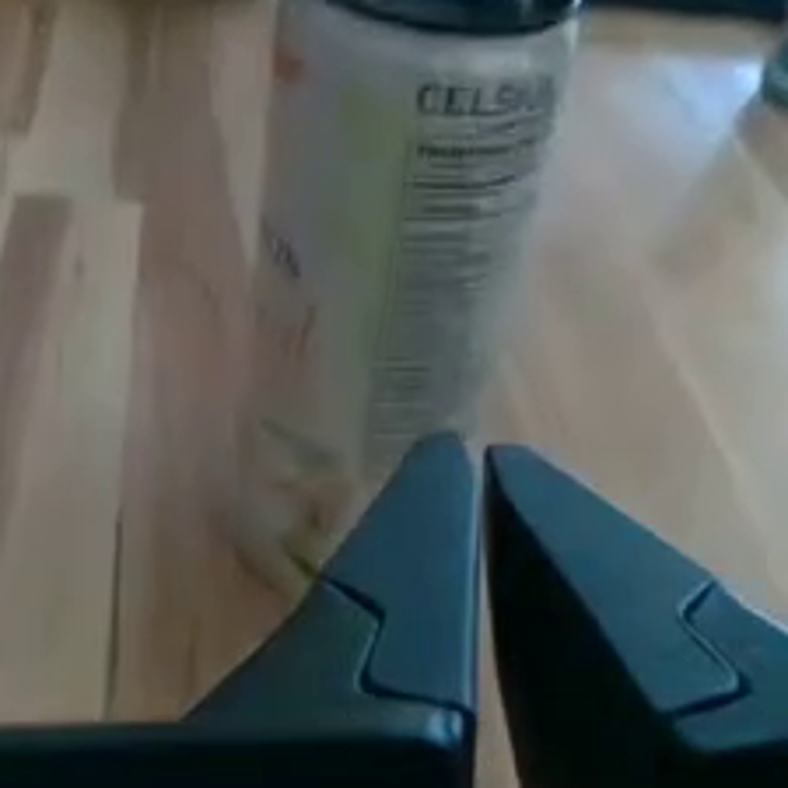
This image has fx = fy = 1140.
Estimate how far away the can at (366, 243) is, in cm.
22.6
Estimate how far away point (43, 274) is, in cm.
36.8
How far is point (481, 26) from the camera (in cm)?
19.4
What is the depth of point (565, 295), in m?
0.405
